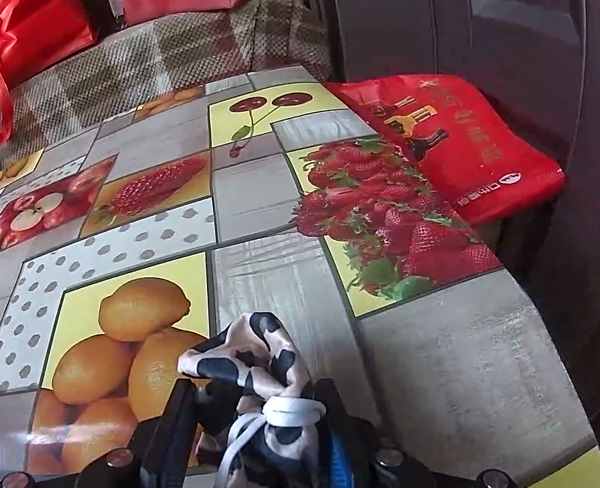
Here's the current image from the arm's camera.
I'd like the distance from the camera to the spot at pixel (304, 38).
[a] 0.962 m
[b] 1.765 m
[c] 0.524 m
c
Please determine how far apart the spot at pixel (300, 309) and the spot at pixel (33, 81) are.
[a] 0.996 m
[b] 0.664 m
b
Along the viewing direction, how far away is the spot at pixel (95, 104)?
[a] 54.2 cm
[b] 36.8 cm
a
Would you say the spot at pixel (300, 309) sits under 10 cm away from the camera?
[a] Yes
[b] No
b
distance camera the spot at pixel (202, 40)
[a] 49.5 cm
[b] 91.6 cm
a
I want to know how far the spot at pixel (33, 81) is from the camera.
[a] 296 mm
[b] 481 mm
b
